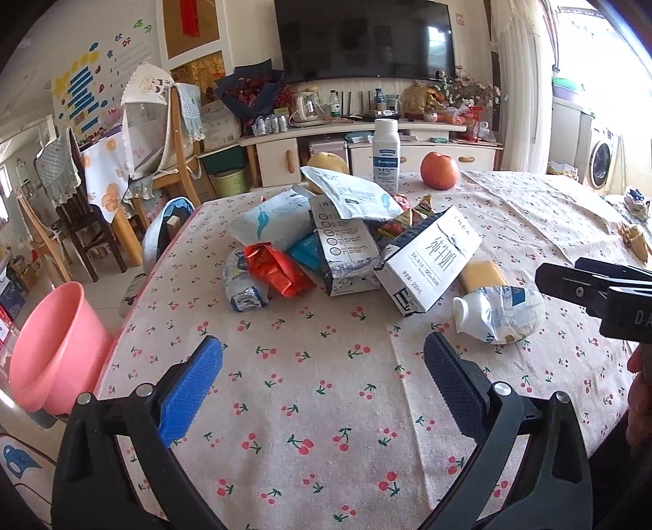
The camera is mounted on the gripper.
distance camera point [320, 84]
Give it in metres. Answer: 1.337 m
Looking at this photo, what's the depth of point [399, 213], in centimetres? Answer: 30.1 cm
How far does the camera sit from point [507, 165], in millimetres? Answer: 1340 mm
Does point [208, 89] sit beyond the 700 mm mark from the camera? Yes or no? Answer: yes
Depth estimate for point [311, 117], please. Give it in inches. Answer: 52.1 in
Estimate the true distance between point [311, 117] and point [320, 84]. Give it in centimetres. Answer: 30.7 cm
